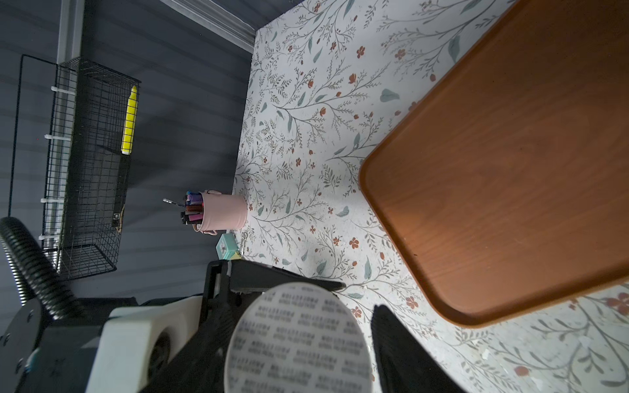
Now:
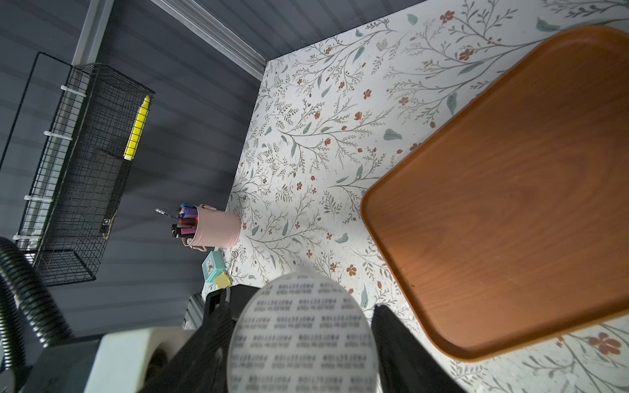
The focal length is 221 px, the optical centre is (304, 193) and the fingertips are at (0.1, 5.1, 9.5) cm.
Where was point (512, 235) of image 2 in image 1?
[521, 194]
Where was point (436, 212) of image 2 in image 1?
[438, 175]
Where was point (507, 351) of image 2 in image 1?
[515, 315]
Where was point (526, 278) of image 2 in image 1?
[536, 239]
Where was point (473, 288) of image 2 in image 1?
[479, 253]
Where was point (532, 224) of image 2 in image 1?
[545, 179]
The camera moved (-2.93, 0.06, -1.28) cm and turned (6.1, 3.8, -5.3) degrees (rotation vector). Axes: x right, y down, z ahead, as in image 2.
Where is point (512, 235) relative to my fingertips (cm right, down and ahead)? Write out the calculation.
Match in image 1: (521, 194)
Lens distortion: small
Without the rotation = (521, 194) rotated by (-6.1, -3.8, 5.3) degrees = (494, 235)
Shift in x = 494 - 512 = -18 px
Pixels from centre = 494 - 304 = 190 px
Depth = (focal length × move right - pixels from centre × move ahead) / shift = (221 × (-2.93) - 190 × (-1.28)) / (-18) = (-647.53 - (-243.2)) / (-18) = -404.33 / (-18) = 22.5 cm
Right of the camera ≈ 21.2 cm
Down from the camera ≈ 4.0 cm
From the fingertips = (right, down, depth) - fingertips = (21.2, 4.0, 22.5) - (0.1, 5.1, 9.5) = (21.1, -1.1, 13.0) cm
Would closing now pinch that exact spot? no
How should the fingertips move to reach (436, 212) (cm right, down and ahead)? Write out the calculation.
Match in image 1: (438, 175)
Lens distortion: small
Without the rotation = (438, 175) rotated by (-6.1, -3.8, 5.3) degrees = (419, 210)
Shift in x = 419 - 436 = -17 px
Pixels from centre = 419 - 304 = 115 px
Depth = (focal length × move right - pixels from centre × move ahead) / shift = (221 × (-2.93) - 115 × (-1.28)) / (-17) = (-647.53 - (-147.2)) / (-17) = -500.33 / (-17) = 29.4 cm
Right of the camera ≈ 17.6 cm
Down from the camera ≈ 2.4 cm
From the fingertips = (right, down, depth) - fingertips = (17.6, 2.4, 29.4) - (0.1, 5.1, 9.5) = (17.5, -2.7, 19.9) cm
Would closing now pinch that exact spot? no
